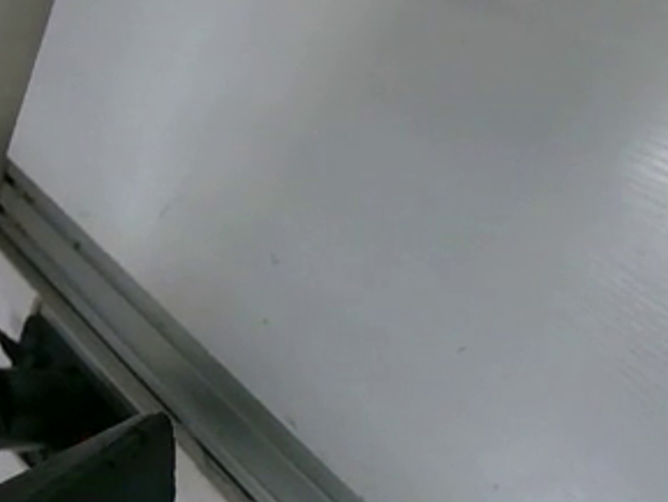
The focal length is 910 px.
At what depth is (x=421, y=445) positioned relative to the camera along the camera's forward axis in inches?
19.07

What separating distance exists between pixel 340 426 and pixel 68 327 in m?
0.315

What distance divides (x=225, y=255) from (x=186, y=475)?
150 mm

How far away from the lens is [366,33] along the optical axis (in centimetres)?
55.8

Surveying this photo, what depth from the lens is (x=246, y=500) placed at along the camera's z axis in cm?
58.6

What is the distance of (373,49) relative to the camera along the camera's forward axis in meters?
0.551

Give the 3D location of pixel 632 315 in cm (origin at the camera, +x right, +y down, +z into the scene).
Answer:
(13.7, 3.0, 40.4)

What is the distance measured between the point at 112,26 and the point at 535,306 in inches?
18.77

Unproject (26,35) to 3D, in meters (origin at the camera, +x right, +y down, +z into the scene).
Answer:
(-0.279, -0.196, 0.892)

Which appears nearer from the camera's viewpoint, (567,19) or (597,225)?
(597,225)

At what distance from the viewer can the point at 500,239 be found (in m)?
0.465

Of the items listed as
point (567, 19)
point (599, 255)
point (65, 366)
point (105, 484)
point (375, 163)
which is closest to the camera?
point (105, 484)

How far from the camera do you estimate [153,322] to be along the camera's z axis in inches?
26.90

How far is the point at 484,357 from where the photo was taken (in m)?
0.463

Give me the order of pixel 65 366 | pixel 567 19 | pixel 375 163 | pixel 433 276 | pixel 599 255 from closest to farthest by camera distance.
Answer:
pixel 599 255 < pixel 567 19 < pixel 433 276 < pixel 375 163 < pixel 65 366

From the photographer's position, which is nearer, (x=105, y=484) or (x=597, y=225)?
(x=105, y=484)

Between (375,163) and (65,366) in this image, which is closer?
(375,163)

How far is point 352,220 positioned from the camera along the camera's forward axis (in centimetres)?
54.6

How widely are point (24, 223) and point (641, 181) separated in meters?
0.614

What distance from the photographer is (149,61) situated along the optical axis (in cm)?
72.7

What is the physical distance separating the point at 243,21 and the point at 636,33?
0.307 meters

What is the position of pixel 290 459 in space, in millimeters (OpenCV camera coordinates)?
(-26, 128, 560)

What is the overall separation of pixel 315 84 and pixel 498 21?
14.0 centimetres
